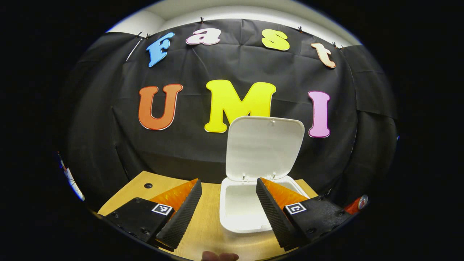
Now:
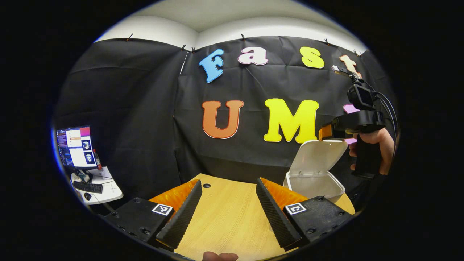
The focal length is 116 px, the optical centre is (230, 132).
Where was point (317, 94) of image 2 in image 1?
[275, 77]
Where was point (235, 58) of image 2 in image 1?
[184, 40]
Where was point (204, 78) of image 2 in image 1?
[147, 63]
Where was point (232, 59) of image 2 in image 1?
[181, 41]
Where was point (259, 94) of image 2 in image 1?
[202, 75]
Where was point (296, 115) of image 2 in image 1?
[245, 100]
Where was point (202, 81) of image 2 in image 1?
[144, 66]
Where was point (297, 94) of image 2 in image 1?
[249, 75]
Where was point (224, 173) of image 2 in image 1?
[166, 171]
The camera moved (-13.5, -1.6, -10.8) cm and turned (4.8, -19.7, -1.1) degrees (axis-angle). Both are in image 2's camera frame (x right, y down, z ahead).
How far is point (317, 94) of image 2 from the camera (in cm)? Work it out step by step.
Match in image 1: (275, 77)
Lens distortion: too large to triangulate
Depth by eye ≈ 55.0 cm
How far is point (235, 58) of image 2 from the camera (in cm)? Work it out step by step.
Match in image 1: (184, 40)
Lens distortion: too large to triangulate
Depth by eye ≈ 67.4 cm
